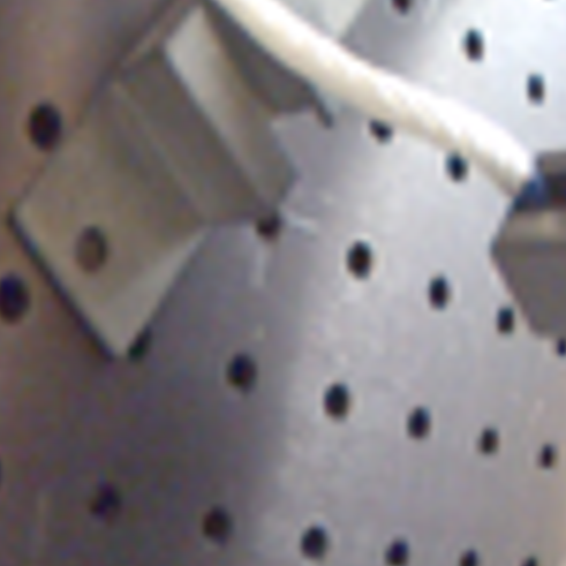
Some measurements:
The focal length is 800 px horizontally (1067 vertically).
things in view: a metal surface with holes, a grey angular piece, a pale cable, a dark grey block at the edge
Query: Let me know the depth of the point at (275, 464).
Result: 16.9 centimeters or so.
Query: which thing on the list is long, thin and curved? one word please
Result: cable
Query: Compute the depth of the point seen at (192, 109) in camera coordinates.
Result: 13.0 centimeters from the camera.
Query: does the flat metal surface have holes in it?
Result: yes, it's dotted with rows of small dark holes.
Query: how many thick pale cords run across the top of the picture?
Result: just one
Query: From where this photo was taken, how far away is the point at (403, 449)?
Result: I'd say 18.7 centimeters.
